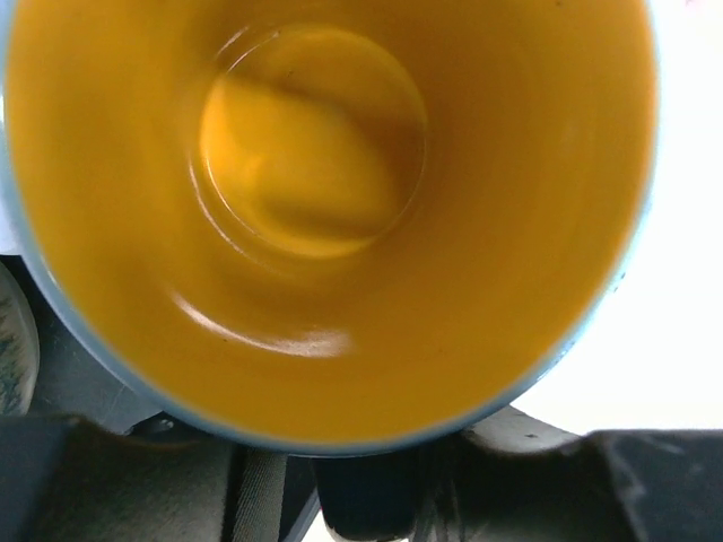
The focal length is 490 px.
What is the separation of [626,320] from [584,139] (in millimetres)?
152

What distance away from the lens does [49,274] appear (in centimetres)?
6.1

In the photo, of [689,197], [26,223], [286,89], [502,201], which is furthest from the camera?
[689,197]

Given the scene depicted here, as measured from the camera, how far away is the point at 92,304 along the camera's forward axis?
64 millimetres

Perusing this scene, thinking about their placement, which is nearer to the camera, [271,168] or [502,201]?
[502,201]

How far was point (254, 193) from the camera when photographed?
12.7 centimetres

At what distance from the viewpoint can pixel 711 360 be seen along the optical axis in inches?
8.40

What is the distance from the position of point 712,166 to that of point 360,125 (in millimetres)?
148

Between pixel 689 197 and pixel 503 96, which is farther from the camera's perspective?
pixel 689 197

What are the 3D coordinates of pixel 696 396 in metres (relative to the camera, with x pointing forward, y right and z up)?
(0.217, 0.146, -0.055)

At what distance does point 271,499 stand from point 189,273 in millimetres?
45

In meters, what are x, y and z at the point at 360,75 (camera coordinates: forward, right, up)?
(0.126, 0.000, 0.051)

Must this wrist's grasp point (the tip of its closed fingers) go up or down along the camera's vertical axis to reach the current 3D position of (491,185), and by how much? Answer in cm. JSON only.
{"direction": "up", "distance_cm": 3.6}

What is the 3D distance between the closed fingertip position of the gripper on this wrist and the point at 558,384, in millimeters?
110

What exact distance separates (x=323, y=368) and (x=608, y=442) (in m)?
0.05

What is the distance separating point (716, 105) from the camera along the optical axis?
18.5 centimetres

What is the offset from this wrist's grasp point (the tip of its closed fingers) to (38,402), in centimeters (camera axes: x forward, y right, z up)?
(3.1, -11.8, -3.1)

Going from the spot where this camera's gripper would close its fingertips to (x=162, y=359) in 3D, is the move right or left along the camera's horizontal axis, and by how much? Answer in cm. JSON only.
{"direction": "left", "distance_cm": 2.2}

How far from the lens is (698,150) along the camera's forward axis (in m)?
0.19

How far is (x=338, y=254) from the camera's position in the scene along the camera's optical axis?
131mm

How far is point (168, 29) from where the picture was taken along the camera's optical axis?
9.0cm

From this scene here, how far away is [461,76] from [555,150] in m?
0.03

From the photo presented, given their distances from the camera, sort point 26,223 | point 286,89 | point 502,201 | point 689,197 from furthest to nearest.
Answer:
point 689,197, point 286,89, point 502,201, point 26,223

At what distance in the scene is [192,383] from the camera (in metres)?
0.07

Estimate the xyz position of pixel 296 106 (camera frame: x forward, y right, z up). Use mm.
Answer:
(126, -17, 43)

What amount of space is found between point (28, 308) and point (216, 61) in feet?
0.33

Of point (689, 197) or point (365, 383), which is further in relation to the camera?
point (689, 197)
